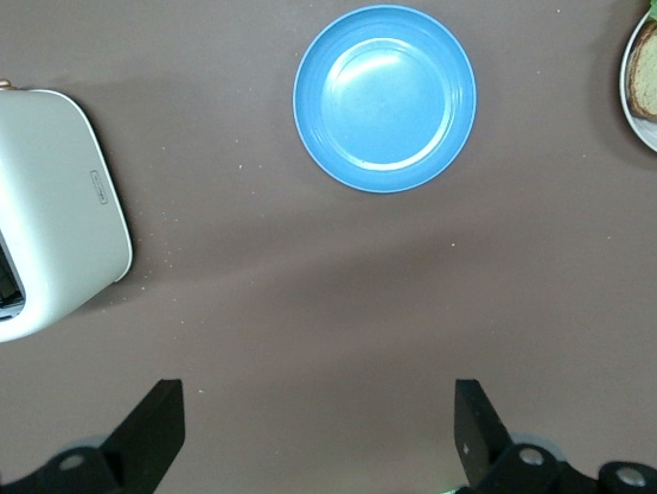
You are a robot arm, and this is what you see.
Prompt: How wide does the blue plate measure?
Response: 19.9 centimetres

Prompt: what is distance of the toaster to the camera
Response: 40.5 centimetres

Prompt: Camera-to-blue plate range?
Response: 51.0 centimetres

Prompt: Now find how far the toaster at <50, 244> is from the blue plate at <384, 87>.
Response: 36.3 centimetres

